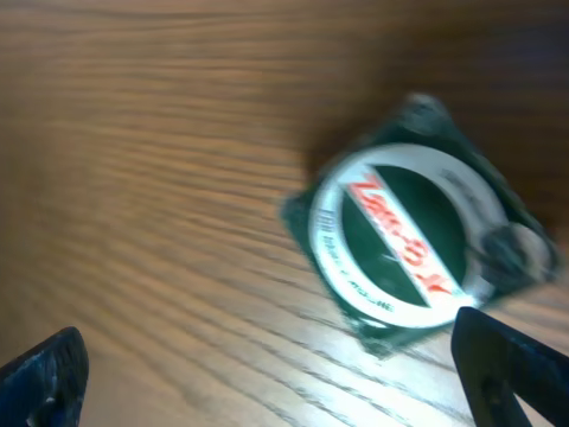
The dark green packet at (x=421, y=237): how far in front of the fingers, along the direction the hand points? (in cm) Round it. about 3 centimetres
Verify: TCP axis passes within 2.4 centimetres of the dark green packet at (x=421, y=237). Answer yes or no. no
